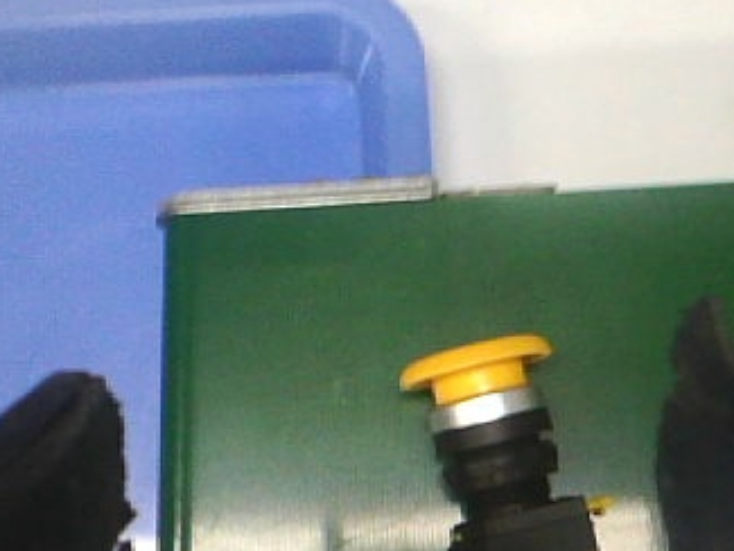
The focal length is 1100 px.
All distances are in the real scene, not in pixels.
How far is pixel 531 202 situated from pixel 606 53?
10.9cm

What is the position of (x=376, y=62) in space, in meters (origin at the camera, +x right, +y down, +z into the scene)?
(0.003, -0.070, 0.361)

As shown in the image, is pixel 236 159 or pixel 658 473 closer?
pixel 658 473

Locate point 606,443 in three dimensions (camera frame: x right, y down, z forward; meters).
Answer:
(0.061, 0.043, 0.287)

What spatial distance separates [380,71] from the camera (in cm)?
35.7

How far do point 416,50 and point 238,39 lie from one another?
0.206 ft

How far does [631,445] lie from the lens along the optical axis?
0.939 feet

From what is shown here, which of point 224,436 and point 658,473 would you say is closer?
point 658,473

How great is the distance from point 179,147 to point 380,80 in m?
0.08

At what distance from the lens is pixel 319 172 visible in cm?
37.8

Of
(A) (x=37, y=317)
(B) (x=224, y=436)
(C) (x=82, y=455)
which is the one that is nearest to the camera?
(C) (x=82, y=455)

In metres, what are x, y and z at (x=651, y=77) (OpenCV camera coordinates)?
(0.100, -0.069, 0.382)

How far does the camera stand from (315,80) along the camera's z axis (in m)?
0.39

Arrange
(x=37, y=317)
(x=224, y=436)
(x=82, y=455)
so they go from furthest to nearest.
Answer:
1. (x=37, y=317)
2. (x=224, y=436)
3. (x=82, y=455)

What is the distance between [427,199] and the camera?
0.30m

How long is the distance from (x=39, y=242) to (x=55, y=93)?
0.05 metres

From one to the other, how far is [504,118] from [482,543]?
0.568ft

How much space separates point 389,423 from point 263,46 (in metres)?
0.15

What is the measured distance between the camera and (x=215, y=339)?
299 mm

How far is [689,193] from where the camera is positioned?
0.30 metres

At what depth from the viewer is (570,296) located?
297mm

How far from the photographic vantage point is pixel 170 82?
0.39m
